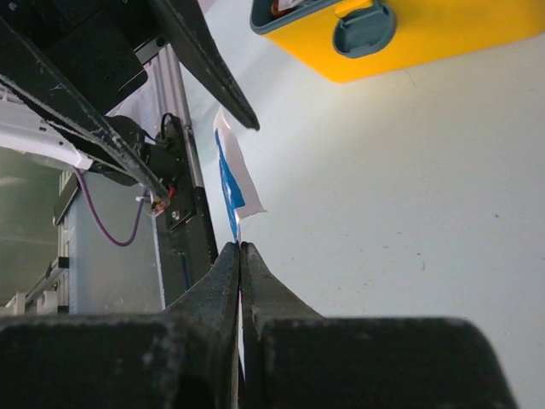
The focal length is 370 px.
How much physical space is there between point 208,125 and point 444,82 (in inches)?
13.66

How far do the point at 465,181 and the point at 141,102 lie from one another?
643 millimetres

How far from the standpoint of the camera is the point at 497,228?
0.292m

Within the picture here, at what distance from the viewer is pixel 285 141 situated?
1.494ft

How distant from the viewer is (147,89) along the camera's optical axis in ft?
2.435

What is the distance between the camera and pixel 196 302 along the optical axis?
8.3 cm

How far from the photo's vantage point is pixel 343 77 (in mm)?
400

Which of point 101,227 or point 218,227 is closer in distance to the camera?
point 218,227

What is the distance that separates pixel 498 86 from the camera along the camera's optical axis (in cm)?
31.1

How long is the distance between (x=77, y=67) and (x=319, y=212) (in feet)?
0.919

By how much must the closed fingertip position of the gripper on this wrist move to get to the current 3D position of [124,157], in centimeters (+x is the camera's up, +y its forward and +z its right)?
(3.9, 1.4, -5.5)

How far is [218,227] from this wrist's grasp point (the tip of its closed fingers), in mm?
369

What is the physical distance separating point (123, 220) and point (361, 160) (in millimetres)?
511

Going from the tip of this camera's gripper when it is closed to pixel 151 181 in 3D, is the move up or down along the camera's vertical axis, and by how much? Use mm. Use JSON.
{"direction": "up", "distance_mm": 28}

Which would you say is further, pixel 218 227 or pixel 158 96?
pixel 158 96

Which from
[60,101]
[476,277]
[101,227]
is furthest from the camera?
[101,227]

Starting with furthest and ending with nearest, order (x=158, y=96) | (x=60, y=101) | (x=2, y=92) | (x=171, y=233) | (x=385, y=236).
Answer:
1. (x=158, y=96)
2. (x=171, y=233)
3. (x=2, y=92)
4. (x=385, y=236)
5. (x=60, y=101)

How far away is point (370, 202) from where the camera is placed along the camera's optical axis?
0.365 m

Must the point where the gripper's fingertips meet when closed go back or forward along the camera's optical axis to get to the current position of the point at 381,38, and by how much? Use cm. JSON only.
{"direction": "forward", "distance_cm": 12.3}

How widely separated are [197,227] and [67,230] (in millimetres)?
564

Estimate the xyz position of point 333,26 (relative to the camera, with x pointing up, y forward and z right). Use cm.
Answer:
(14.5, 30.3, 4.9)

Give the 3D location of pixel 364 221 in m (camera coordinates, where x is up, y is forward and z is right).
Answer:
(-0.017, 0.366, 0.088)

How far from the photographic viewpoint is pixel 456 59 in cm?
33.7

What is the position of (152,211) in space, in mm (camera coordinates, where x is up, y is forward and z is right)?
(-13, 624, -211)

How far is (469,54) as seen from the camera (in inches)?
12.99

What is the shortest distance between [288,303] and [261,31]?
296 millimetres

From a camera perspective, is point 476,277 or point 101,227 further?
point 101,227
